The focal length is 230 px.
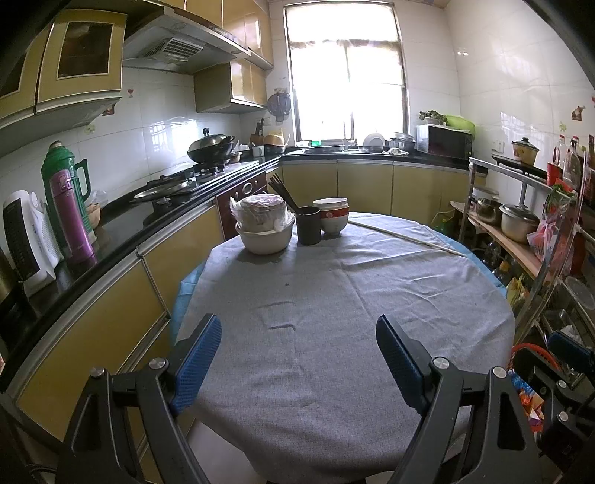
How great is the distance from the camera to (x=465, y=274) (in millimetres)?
502

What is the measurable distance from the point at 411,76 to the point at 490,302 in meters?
2.259

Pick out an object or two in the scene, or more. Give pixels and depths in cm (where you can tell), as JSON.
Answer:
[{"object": "round tabletop", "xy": [353, 298], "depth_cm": 48.6}, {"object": "white basin", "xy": [266, 238], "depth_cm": 63.7}, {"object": "purple flask", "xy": [71, 220]}]

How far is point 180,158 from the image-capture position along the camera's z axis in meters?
1.328

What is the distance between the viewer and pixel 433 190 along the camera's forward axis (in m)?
1.514

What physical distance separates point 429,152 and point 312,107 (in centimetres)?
121.8

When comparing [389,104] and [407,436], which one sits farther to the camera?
[389,104]

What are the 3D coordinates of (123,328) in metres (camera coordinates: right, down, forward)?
(-0.447, 0.187, 0.443)

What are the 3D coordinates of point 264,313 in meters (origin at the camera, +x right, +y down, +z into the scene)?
(-0.069, 0.121, 0.468)

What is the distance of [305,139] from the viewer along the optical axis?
2.142 metres

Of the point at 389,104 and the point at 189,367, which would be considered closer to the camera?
the point at 189,367

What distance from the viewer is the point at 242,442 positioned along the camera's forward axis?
244 mm

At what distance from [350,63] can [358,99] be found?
1.353 feet

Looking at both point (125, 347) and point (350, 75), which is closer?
point (125, 347)

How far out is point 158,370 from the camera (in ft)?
0.223

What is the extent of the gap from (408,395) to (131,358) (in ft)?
2.185

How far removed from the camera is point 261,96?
1.769m

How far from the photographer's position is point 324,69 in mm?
1687
